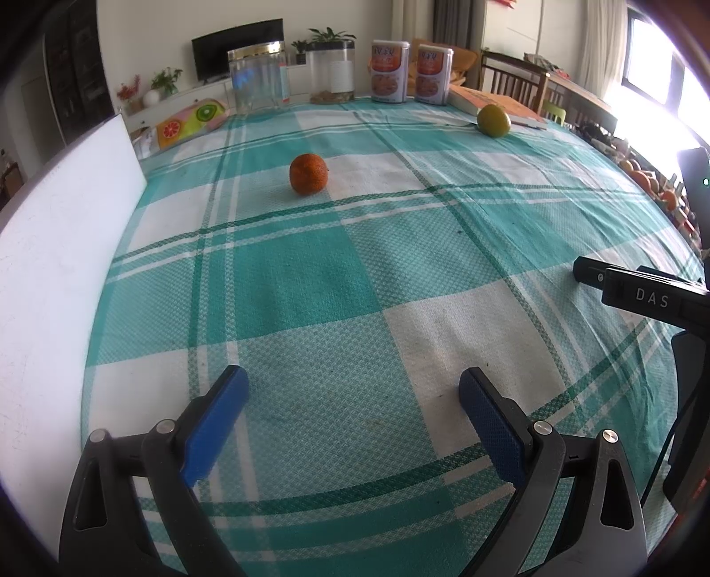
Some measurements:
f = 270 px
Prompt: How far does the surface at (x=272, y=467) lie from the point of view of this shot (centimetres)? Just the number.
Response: 9.1

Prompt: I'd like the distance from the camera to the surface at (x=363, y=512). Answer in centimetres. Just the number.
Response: 8.0

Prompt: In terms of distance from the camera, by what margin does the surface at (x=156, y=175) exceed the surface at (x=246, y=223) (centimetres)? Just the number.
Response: 7.2

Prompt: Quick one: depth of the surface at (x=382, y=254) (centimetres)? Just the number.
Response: 15.9

